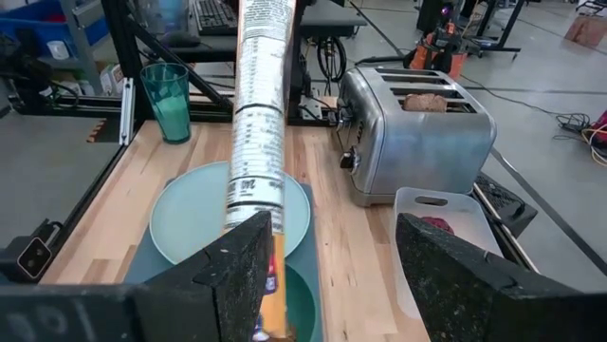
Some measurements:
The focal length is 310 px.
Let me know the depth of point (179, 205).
about 0.552 metres
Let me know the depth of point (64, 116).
about 0.769 metres
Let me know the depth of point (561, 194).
about 2.257 metres
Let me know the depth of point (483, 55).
about 4.623 metres
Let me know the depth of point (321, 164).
about 0.700 metres
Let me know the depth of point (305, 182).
about 0.646 metres
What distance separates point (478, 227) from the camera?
about 0.504 metres
